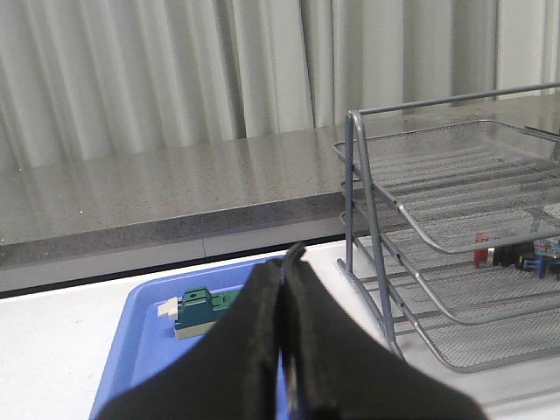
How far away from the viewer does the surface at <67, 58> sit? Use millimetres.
Maybe 1167 mm.
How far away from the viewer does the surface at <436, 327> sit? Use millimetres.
Maybe 511 mm.
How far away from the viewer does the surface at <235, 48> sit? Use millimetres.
Maybe 1217 mm.
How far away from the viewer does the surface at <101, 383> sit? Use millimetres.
Maybe 464 mm.
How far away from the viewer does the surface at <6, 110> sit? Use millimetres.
Maybe 1211 mm.
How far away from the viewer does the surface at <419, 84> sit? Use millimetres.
Maybe 1326 mm.
